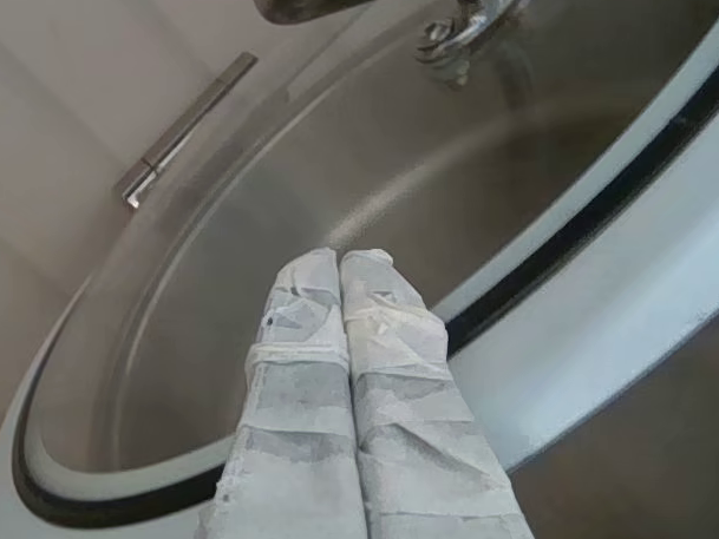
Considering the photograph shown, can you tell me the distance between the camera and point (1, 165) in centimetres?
38.2

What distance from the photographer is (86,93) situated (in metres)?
0.402

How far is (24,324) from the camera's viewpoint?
40.8 centimetres

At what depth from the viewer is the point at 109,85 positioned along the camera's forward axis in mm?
409

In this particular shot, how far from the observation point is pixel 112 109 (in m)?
0.414

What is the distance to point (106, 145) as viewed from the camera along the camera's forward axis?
0.417m
